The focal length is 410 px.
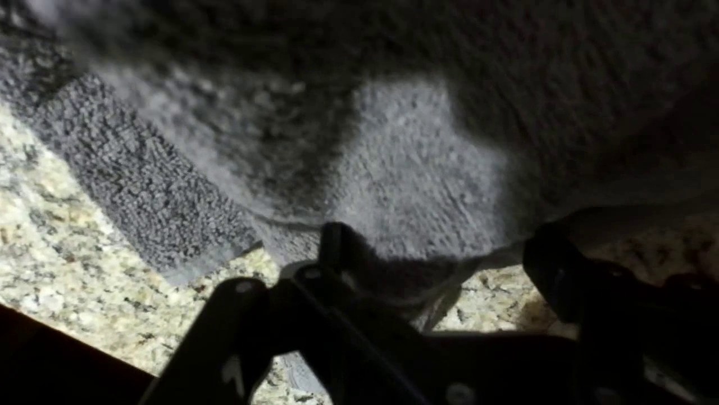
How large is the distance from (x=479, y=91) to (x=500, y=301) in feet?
0.494

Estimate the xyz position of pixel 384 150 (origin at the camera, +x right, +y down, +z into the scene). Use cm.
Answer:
(0.6, -1.5, 11.5)

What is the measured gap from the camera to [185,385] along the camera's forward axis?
3.10 inches

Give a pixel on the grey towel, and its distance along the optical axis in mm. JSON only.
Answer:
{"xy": [415, 174], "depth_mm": 118}

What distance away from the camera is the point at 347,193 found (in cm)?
12.9

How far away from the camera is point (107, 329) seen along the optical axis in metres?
0.212

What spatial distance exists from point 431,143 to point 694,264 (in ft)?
0.546

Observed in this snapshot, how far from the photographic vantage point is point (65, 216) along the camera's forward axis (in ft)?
0.614

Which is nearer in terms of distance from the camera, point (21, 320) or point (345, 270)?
point (345, 270)

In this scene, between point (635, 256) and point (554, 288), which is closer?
point (554, 288)

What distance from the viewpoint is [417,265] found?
13.6 cm

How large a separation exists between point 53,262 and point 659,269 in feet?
0.947

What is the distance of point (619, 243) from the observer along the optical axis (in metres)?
0.208

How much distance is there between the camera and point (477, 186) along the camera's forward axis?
0.377ft

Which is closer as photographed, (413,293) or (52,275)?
(413,293)

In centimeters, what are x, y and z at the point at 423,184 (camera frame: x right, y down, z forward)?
(1.8, -0.6, 11.9)

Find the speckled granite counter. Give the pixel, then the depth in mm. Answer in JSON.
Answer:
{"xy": [62, 225], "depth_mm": 189}

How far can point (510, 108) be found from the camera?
10.0 centimetres
